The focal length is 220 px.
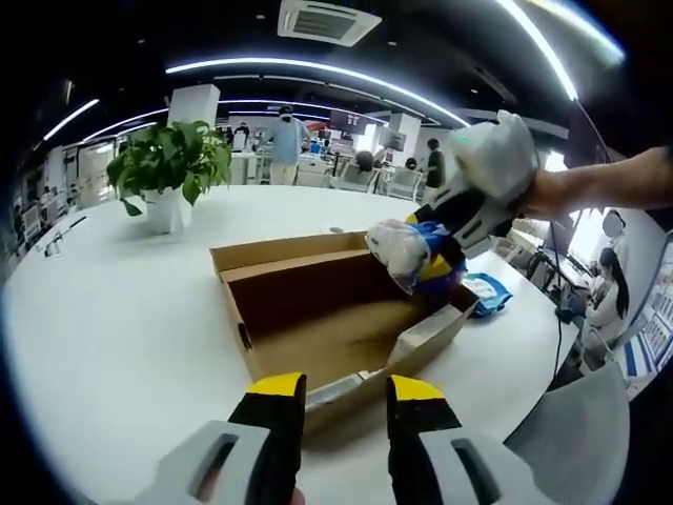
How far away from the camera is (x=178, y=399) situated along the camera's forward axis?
0.516 ft

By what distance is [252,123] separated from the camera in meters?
4.402

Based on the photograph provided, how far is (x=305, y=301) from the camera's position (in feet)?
0.951

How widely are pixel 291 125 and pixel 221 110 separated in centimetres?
408.1

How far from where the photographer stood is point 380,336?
0.996 ft

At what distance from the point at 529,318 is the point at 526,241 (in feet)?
5.803

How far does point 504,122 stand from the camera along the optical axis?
0.424 feet

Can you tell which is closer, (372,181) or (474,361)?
(474,361)

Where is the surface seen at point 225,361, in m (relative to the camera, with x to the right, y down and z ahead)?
(-0.143, 0.104, 0.220)

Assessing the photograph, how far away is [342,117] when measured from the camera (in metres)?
2.494

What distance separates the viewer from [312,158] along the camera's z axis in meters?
2.735

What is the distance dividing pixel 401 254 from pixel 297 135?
2603 mm

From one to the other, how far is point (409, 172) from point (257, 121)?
171.69 inches

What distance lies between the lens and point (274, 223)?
58.3 centimetres

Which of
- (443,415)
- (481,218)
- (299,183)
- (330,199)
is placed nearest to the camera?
(443,415)

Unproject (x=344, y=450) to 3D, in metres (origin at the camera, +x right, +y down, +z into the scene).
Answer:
(-0.002, 0.171, 0.164)

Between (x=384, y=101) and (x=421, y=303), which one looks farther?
(x=384, y=101)

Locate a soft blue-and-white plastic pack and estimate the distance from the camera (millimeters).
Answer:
(412,250), 208 millimeters
